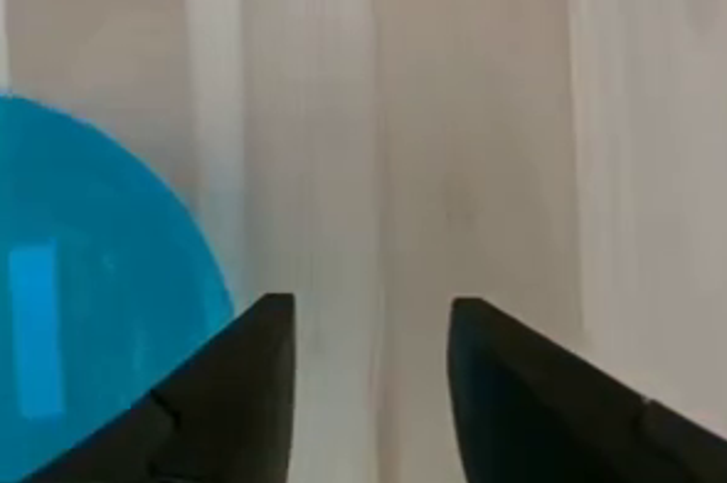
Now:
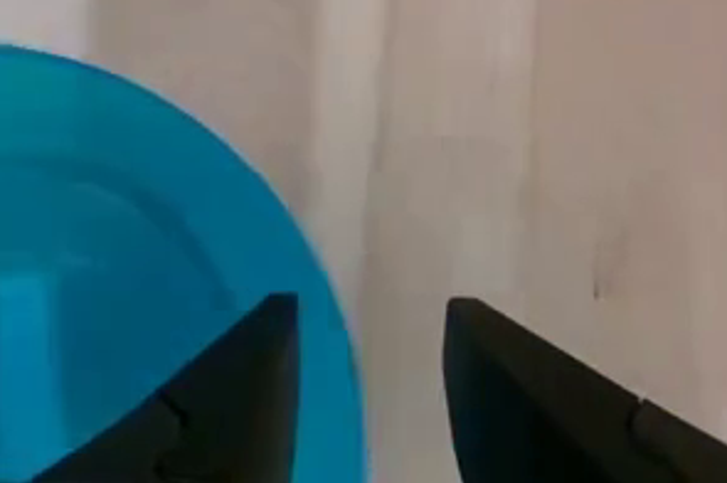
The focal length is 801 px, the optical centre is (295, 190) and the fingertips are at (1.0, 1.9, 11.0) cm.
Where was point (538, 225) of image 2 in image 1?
[394, 177]
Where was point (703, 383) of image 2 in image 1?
[556, 300]
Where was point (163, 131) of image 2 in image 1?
[77, 143]
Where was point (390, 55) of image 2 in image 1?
[251, 50]
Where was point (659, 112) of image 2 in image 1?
[495, 69]
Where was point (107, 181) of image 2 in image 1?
[55, 180]
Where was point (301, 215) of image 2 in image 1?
[190, 195]
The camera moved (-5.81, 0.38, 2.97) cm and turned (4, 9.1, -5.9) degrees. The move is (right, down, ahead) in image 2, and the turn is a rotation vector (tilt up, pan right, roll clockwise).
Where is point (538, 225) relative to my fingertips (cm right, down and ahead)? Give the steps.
In image 1: (394, 177)
Lens distortion: small
Corrected for the turn = (394, 177) rotated by (-4, -9.1, 5.9) degrees = (264, 237)
Shift in x = 264 - 538 = -274 px
Pixels from centre = 264 - 295 = -31 px
Depth = (focal length · move right - pixels from centre · move ahead) / shift = (801 · (-5.81) - (-31) · 2.97) / (-274) = (-4653.81 - (-92.07)) / (-274) = -4561.74 / (-274) = 16.6 cm
Right of the camera = (x - centre x) · depth / focal length = (538 - 295) · 16.6 / 801 = 5.0 cm
Down from the camera = (y - centre y) · depth / focal length = (225 - 190) · 16.6 / 801 = 0.7 cm
From the fingertips = (right, down, depth) - fingertips = (5.0, 0.7, 16.6) - (1.0, 1.9, 11.0) = (4.0, -1.2, 5.6) cm
If I closed now, would that point be between the fingertips? no
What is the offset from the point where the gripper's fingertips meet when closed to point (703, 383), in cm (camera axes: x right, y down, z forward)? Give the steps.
In image 1: (556, 300)
Lens distortion: small
Corrected for the turn = (556, 300) rotated by (-4, -9.1, 5.9) degrees = (409, 372)
Shift in x = 409 - 703 = -294 px
Pixels from centre = 409 - 295 = 114 px
Depth = (focal length · move right - pixels from centre · move ahead) / shift = (801 · (-5.81) - 114 · 2.97) / (-294) = (-4653.81 - 338.58) / (-294) = -4992.39 / (-294) = 17.0 cm
Right of the camera = (x - centre x) · depth / focal length = (703 - 295) · 17.0 / 801 = 8.7 cm
Down from the camera = (y - centre y) · depth / focal length = (383 - 190) · 17.0 / 801 = 4.1 cm
From the fingertips = (right, down, depth) - fingertips = (8.7, 4.1, 17.0) - (1.0, 1.9, 11.0) = (7.7, 2.2, 6.0) cm
If I closed now, would that point be between the fingertips? no
